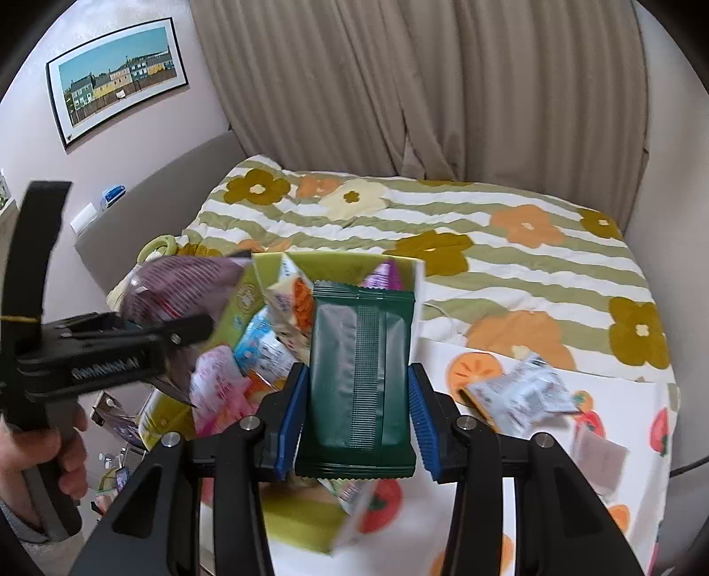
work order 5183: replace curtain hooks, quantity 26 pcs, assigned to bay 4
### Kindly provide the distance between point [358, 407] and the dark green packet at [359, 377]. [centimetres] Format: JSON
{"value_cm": 1.3}

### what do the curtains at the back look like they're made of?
some kind of woven fabric

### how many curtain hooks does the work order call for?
the work order calls for 26 pcs.

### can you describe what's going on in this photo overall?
a gripper with black arms and blue pads is holding up a shiny packet in what looks like a bedroom. behind it there's an open box full of wrapped items on a white surface with fruit prints, and a bed with a striped, flowery cover. a hand on the left is holding a black device, and there are closed curtains at the back.

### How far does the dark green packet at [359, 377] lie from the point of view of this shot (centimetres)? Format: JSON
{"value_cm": 11.2}

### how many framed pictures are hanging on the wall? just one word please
one

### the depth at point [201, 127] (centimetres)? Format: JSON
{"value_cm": 102.4}

